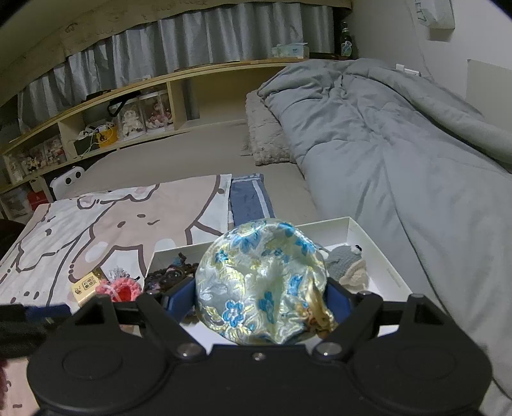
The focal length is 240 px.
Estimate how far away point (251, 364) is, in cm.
5.1
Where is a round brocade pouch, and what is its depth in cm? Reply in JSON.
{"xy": [262, 276], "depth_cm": 12.4}
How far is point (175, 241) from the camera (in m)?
0.423
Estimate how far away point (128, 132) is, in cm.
106.3
